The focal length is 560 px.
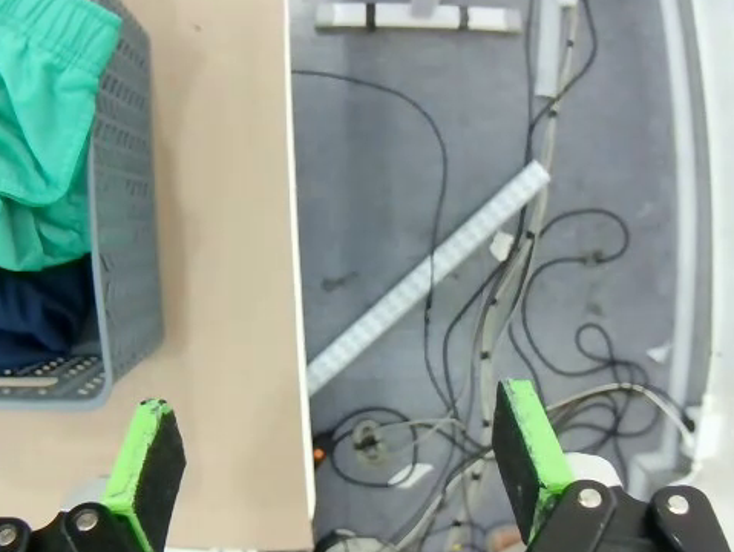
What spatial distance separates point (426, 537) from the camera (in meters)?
1.244

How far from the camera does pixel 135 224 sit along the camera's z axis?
0.395m

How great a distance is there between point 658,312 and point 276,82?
1060mm

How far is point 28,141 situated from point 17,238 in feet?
0.275

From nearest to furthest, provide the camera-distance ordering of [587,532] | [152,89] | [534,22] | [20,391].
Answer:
[587,532] < [20,391] < [152,89] < [534,22]

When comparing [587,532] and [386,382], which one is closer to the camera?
[587,532]

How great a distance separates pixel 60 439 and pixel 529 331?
3.106 ft

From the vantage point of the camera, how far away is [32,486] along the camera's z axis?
454 mm

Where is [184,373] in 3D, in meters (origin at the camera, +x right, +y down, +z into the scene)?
(-0.157, 0.084, 0.459)

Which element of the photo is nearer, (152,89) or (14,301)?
(14,301)

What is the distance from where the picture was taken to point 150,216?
16.96 inches

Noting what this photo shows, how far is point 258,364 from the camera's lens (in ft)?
1.517

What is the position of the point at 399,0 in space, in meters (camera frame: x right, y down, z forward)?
(0.071, -0.595, 1.107)

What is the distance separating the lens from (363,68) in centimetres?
111.0

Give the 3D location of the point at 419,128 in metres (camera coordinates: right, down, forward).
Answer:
(0.108, -0.305, 1.119)

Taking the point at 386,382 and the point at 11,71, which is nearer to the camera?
the point at 11,71

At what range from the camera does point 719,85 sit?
39.28 inches

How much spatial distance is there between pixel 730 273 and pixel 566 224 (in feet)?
1.308

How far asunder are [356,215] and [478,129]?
12.38 inches

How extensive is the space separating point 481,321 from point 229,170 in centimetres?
82.6

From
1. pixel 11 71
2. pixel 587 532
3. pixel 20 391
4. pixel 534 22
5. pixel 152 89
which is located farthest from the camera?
pixel 534 22

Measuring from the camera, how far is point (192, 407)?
46.1 centimetres

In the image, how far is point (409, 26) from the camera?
43.04 inches
